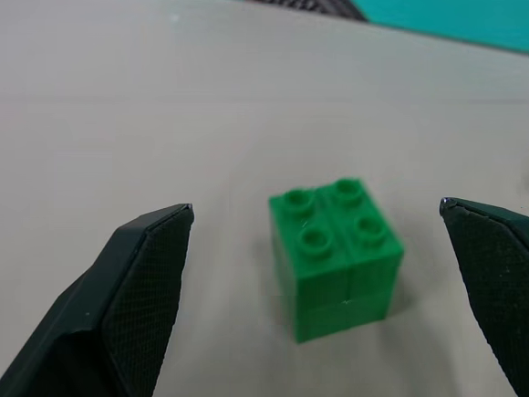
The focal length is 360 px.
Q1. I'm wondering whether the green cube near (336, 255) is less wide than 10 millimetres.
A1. no

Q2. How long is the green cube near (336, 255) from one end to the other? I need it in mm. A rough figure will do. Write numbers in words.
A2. forty-eight millimetres

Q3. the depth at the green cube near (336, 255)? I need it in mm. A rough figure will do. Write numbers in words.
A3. one hundred one millimetres

